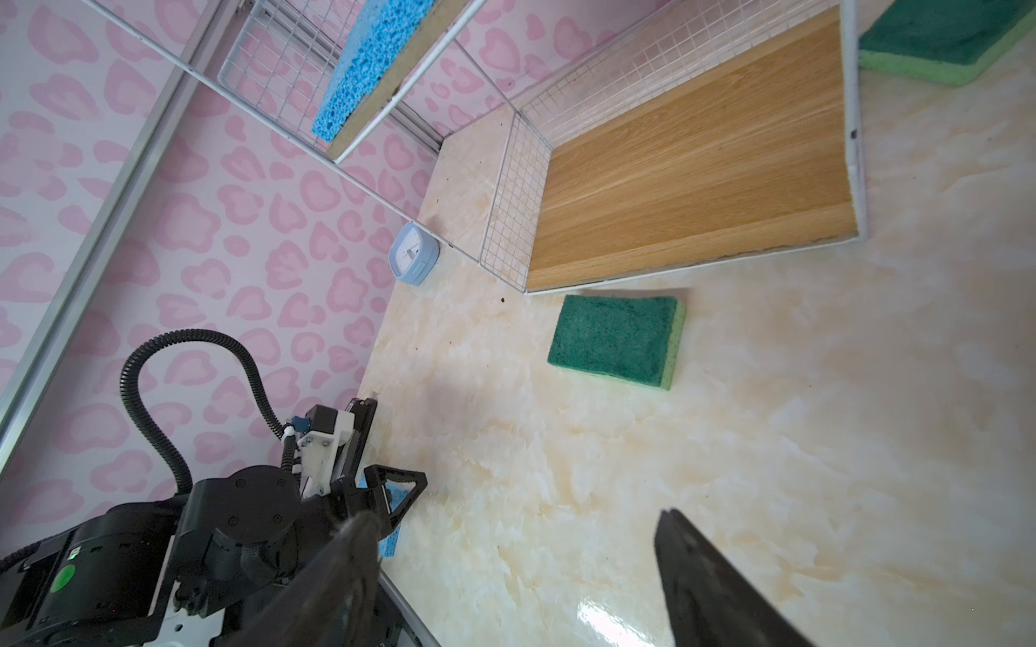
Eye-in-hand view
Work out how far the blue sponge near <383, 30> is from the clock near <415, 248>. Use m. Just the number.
0.465
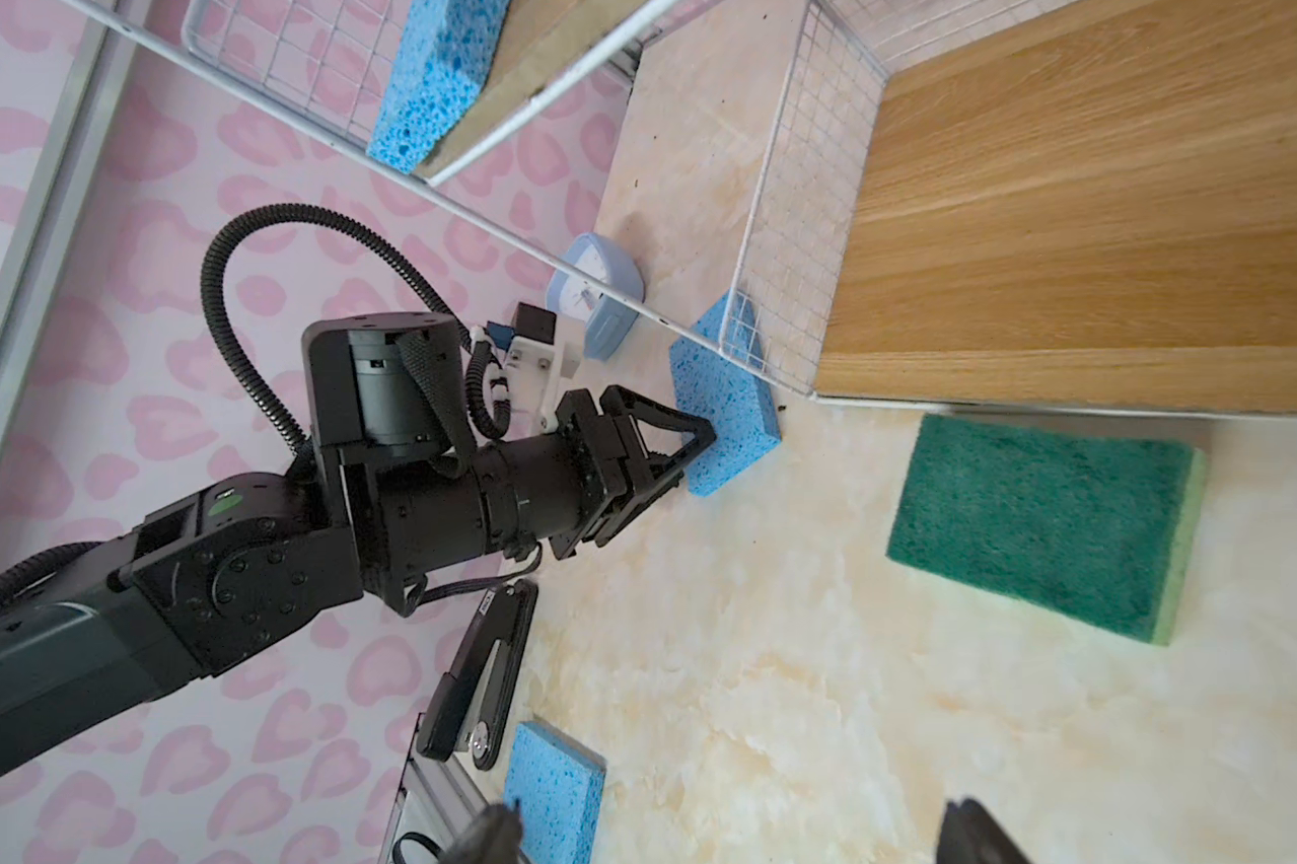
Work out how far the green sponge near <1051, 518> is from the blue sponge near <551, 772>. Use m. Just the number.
0.405
